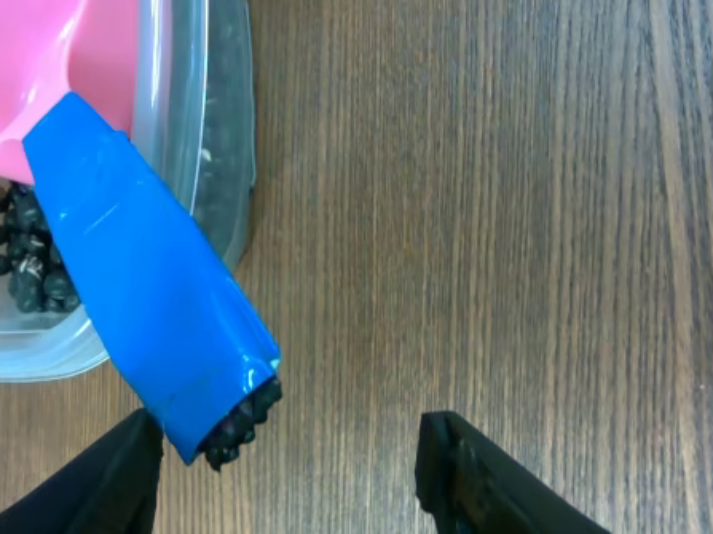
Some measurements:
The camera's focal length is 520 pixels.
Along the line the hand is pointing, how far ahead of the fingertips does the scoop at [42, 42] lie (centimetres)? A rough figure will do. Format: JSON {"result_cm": 9}
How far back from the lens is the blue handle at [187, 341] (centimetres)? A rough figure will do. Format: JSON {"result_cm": 8}
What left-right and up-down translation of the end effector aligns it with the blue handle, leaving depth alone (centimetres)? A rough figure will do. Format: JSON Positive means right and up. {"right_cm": -2, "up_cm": 3}
